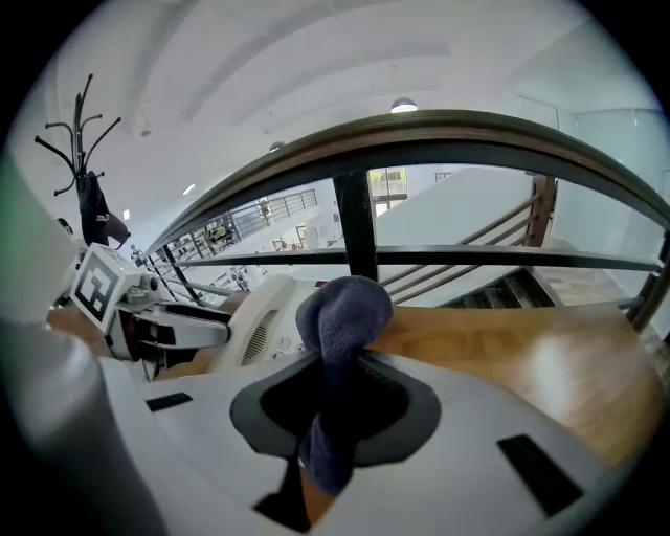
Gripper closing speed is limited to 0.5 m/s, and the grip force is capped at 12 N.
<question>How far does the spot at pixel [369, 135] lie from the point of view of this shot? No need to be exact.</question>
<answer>I'd estimate 0.18 m.</answer>
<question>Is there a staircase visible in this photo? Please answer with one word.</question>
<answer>Yes</answer>
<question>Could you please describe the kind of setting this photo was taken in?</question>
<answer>It is a bright indoor space with white walls, on an upper level overlooking a lower floor.</answer>
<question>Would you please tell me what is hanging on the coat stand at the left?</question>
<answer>A dark garment is hanging on the coat stand.</answer>
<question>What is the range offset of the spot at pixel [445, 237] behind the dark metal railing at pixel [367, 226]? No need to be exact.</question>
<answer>My estimate is 1.35 m.</answer>
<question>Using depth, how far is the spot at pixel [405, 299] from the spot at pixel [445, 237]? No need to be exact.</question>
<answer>It comes to 0.99 m.</answer>
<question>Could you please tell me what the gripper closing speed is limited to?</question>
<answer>The gripper closing speed is limited to 0.5 m/s.</answer>
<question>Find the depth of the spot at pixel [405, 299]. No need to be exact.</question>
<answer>Maybe 2.12 m.</answer>
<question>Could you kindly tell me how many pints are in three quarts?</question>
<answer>There are six pints in three quarts.</answer>
